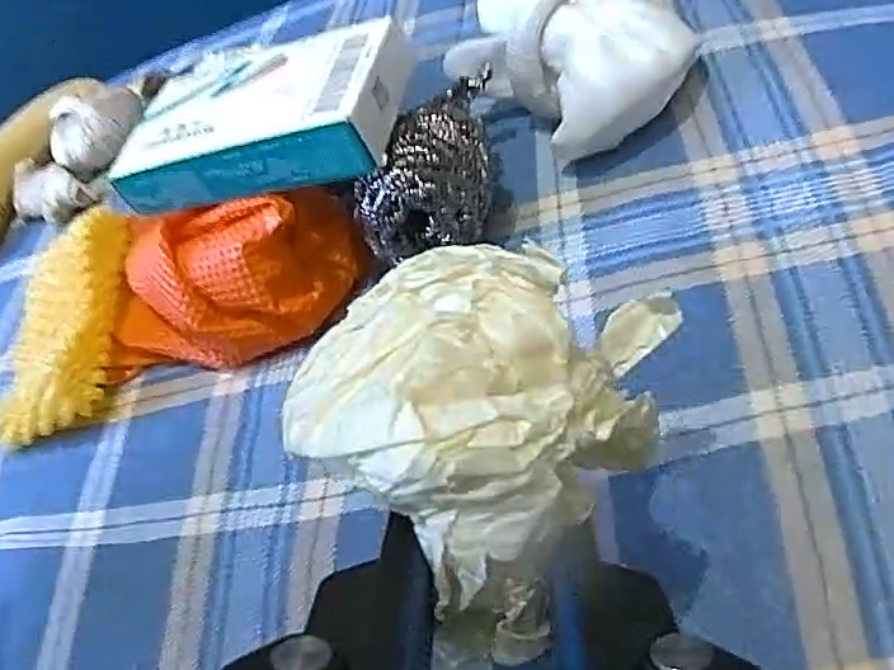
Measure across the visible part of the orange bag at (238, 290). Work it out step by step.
True size ≈ 4.8 cm
Edge pixels: (224, 203), (250, 361)
Size in the image = √((250 − 224)² + (361 − 203)²) = 160 px
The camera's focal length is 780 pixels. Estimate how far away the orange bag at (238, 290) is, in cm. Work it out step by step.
Depth = focal length × true size ÷ size in the image = 780 × 4.8 ÷ 160 = 23.4 cm
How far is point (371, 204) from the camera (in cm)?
21.0
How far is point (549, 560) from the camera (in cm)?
10.1
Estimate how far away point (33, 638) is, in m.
0.190
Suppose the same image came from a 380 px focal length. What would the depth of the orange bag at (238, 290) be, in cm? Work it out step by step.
Depth = focal length × true size ÷ size in the image = 380 × 4.8 ÷ 160 = 11.4 cm
